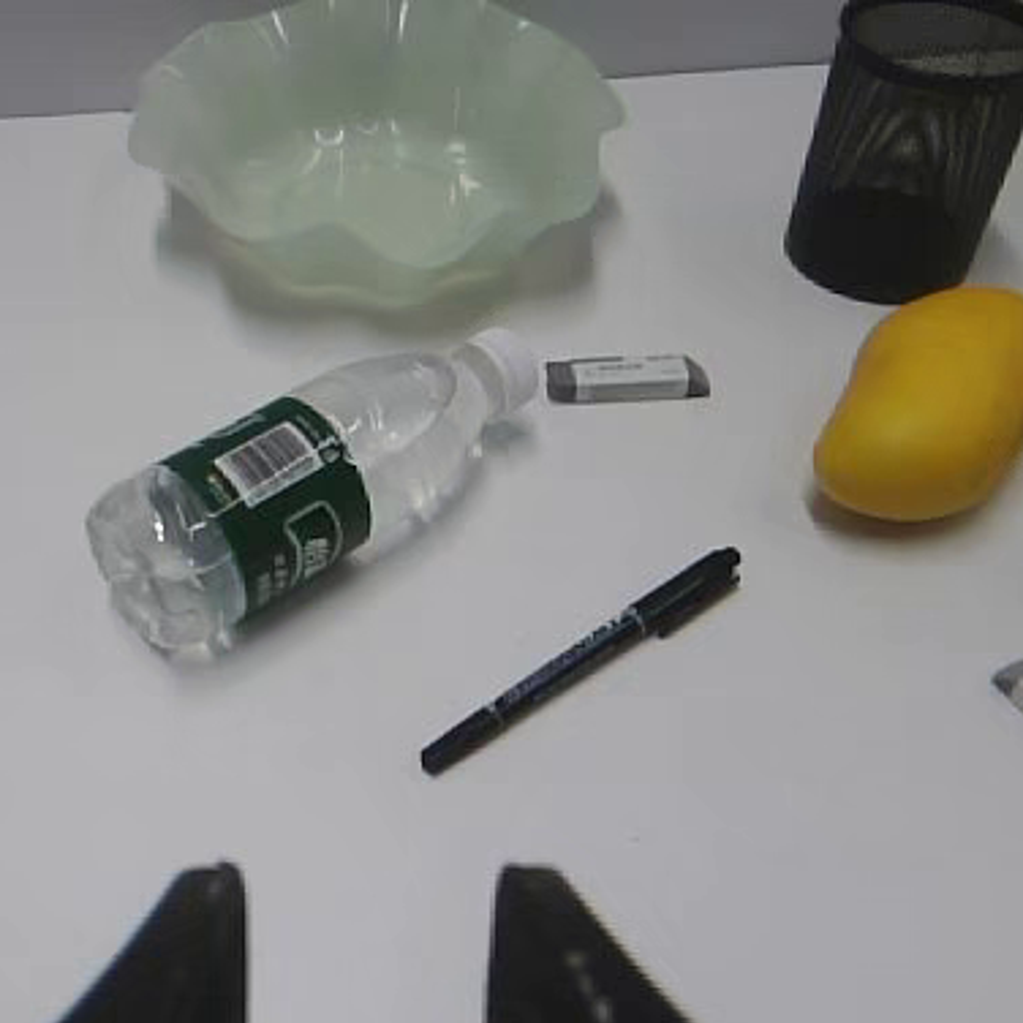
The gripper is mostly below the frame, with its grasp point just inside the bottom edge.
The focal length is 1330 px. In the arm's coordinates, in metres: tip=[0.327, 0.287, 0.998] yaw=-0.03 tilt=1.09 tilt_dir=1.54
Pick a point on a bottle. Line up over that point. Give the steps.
Bottle: pixel (284, 526)
Where the gripper would land: below the image
Offset right in the image ≈ -0.020 m
Offset up in the image ≈ 0.244 m
Image right, in the arm's axes = (cos(yaw), sin(yaw)) = (cos(-0.03), sin(-0.03)) = (1.000, -0.030)
Image up, in the arm's axes = (-sin(yaw), cos(yaw)) = (0.030, 1.000)
Move = offset right * image right + offset up * image up = -0.020 * (1.000, -0.030) + 0.244 * (0.030, 1.000) = (-0.013, 0.245) m
Target = tip + move = (0.327, 0.287) + (-0.013, 0.245) = (0.314, 0.532) m
Length of the move = sqrt((-0.013)^2 + 0.245^2) = 0.245 m
Lined up before the move (within 0.02 m)? 0.245 >= 0.02, so no
